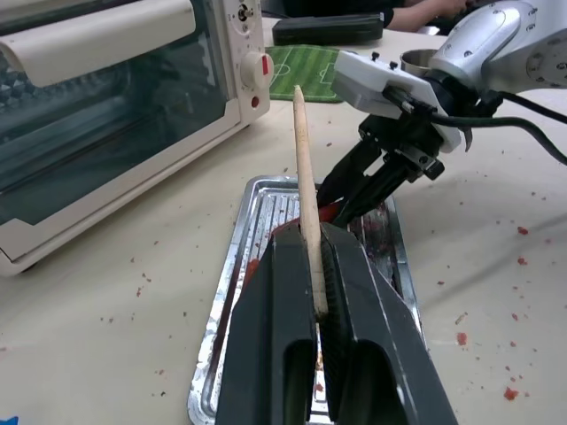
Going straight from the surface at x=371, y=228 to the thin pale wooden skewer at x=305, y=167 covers 0.184 m.
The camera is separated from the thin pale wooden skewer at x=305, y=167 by 0.123 m.
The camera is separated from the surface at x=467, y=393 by 0.196 m.
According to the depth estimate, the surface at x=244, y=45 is 0.349 m from the camera.
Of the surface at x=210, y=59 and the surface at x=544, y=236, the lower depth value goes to the surface at x=544, y=236.
